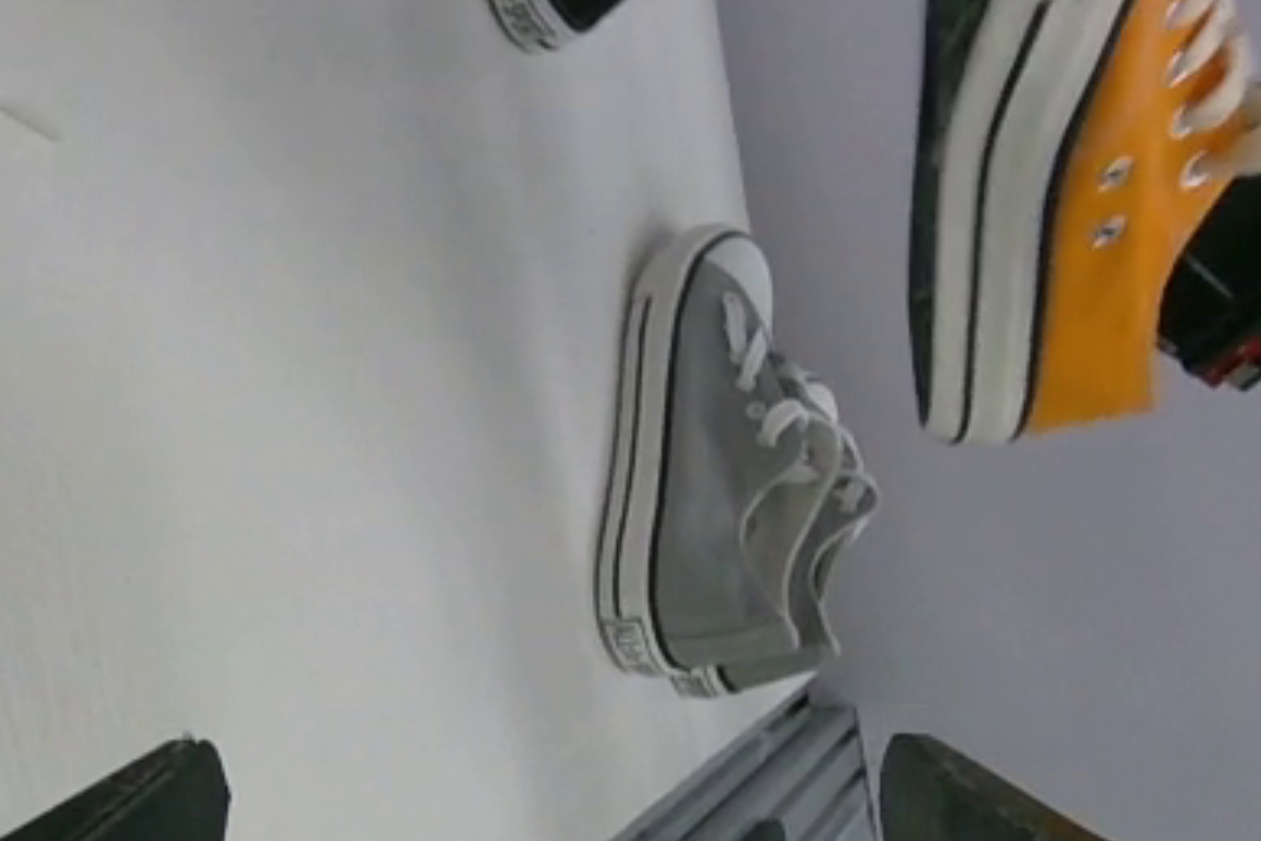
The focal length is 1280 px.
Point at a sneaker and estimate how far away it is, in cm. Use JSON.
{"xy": [721, 474], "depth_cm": 55.8}
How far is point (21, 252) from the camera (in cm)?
28.8
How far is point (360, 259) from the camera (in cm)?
40.9
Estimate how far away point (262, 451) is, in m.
0.356
